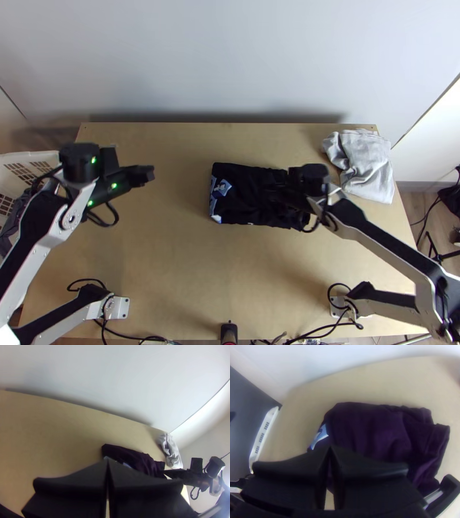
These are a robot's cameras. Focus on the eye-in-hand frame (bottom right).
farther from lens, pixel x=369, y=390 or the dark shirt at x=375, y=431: pixel x=369, y=390
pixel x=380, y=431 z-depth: 0.161 m
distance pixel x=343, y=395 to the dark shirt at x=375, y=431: 0.245 m
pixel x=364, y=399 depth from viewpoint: 0.314 m
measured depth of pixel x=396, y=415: 0.166 m
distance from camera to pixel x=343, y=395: 0.369 m
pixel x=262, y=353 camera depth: 0.496 m
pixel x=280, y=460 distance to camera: 0.413 m
